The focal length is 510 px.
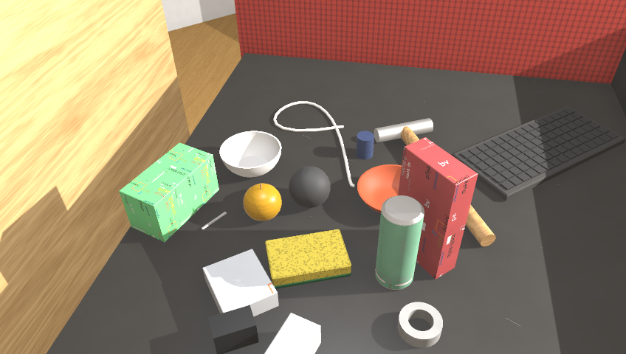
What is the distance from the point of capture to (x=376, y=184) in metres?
0.86

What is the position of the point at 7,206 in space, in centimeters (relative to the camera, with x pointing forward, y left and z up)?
(82.2, 48.9, -4.8)

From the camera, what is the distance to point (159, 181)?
771mm

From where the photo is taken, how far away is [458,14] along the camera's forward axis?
108.5cm

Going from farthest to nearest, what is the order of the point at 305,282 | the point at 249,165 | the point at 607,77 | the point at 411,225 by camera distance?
1. the point at 607,77
2. the point at 249,165
3. the point at 305,282
4. the point at 411,225

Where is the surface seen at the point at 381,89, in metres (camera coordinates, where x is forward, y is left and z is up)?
(1.110, -0.147, 0.189)

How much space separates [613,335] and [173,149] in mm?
677

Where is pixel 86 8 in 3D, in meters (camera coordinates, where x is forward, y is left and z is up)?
(0.956, 0.421, 0.313)

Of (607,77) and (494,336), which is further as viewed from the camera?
(607,77)

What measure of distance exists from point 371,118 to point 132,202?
49.3cm

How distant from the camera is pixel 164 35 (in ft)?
4.14

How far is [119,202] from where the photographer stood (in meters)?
1.15

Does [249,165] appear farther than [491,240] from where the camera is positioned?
Yes

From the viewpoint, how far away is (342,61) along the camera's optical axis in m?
1.21

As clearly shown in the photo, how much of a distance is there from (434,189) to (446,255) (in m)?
0.11

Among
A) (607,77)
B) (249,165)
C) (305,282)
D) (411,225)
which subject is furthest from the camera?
(607,77)

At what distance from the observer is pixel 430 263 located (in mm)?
715

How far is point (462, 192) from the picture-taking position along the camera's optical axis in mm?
623

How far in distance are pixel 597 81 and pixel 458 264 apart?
64.7 cm

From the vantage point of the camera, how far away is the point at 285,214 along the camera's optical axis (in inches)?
32.43

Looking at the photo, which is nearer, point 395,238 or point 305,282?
point 395,238

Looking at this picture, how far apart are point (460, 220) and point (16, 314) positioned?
74.5 centimetres

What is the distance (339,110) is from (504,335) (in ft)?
1.82
